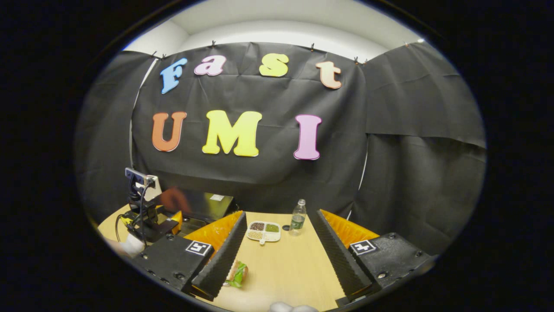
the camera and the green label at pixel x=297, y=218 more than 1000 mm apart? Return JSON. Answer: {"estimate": false}
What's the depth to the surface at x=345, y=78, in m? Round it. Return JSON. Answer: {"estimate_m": 0.76}
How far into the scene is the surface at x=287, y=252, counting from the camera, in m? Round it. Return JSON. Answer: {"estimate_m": 0.44}
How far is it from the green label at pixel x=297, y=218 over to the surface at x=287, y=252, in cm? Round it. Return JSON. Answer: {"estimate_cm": 18}
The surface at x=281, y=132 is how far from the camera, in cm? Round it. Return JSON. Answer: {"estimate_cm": 80}
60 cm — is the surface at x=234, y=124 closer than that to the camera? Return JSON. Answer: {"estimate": false}
